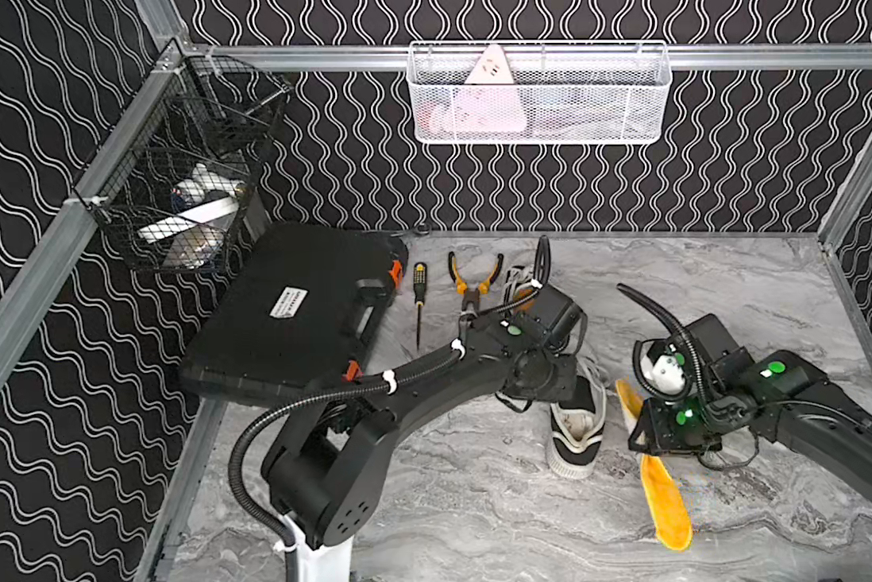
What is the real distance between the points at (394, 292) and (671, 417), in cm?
60.2
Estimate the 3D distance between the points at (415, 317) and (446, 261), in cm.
14.8
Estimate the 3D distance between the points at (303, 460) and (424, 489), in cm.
41.7
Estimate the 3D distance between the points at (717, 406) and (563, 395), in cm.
24.9
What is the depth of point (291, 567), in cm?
55.7
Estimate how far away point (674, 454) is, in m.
0.71
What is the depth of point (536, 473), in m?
0.91
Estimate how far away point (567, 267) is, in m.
1.17
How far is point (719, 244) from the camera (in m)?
1.22
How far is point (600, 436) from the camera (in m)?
0.89
